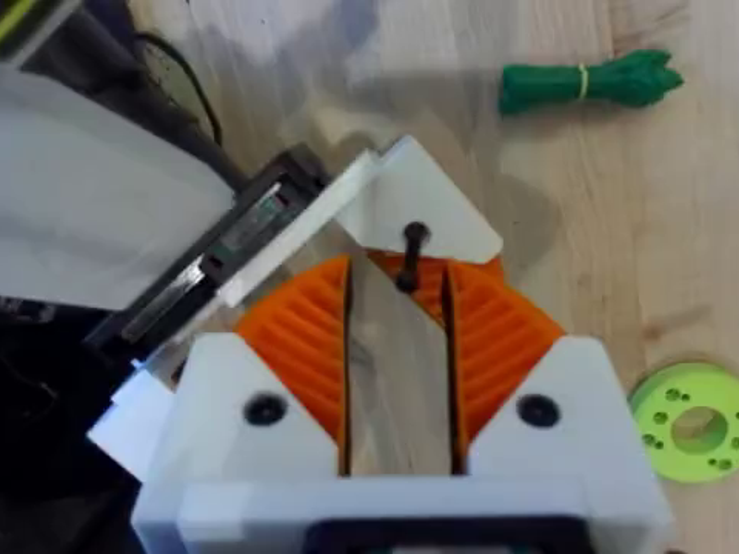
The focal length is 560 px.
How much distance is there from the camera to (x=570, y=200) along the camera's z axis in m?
0.37

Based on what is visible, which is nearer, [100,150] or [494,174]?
[100,150]

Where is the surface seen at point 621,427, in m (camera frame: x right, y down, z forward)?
(0.050, 0.030, 0.111)

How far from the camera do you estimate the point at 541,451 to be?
0.351 feet

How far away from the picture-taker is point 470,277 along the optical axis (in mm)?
164

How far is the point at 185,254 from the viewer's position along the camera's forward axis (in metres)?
0.19

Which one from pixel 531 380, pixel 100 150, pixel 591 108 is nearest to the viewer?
pixel 531 380

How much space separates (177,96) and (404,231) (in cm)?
24.4

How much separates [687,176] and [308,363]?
0.32 metres

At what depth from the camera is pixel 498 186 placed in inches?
14.60

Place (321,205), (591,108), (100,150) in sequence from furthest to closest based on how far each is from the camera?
(591,108)
(321,205)
(100,150)

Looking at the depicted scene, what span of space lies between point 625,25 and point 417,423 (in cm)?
30.7

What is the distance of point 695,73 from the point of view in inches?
13.27

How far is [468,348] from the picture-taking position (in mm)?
137

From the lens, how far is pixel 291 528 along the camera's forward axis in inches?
3.76

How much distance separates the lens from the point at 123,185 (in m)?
0.15

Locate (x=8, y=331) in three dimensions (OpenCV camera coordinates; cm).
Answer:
(-90.1, 13.6, 143.7)

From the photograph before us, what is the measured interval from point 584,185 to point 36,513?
6.005 ft

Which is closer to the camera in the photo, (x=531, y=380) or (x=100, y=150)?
(x=531, y=380)

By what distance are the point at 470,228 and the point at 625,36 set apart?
220 millimetres

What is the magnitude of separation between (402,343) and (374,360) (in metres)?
0.03

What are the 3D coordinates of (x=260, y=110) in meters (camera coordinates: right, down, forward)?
(-0.071, -0.110, 0.372)

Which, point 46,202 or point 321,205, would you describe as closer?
point 46,202
